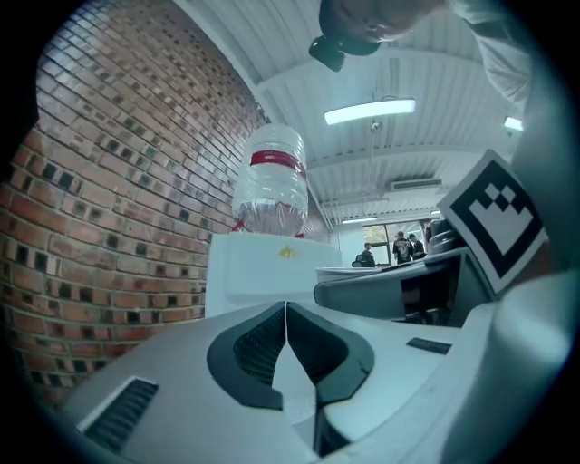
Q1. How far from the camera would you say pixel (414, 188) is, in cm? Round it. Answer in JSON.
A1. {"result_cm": 257}

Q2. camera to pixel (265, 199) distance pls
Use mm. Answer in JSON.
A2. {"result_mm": 331}

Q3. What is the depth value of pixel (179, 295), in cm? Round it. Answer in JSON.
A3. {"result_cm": 43}

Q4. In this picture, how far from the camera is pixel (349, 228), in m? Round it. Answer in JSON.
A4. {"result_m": 4.43}

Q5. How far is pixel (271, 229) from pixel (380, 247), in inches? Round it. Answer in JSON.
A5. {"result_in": 215}

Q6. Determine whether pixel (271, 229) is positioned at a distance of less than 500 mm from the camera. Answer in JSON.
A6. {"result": true}

